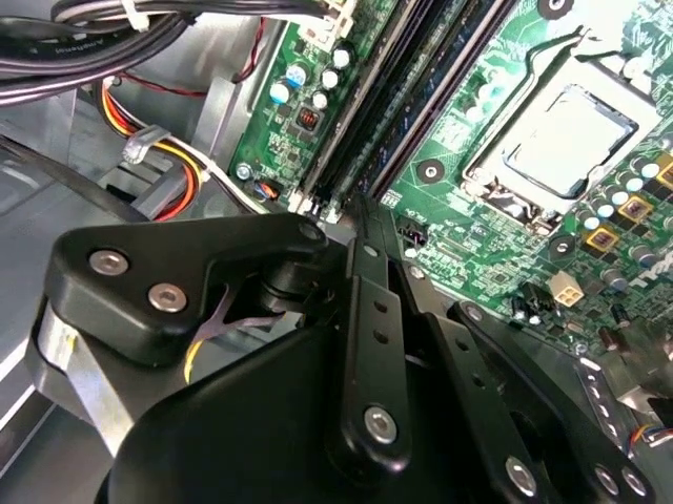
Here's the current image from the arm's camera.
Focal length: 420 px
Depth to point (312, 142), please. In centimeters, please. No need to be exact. 18
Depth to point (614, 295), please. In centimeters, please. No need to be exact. 21
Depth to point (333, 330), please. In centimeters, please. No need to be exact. 9
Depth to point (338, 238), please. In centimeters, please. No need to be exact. 13
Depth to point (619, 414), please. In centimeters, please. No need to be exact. 21
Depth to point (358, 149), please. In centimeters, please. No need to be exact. 17
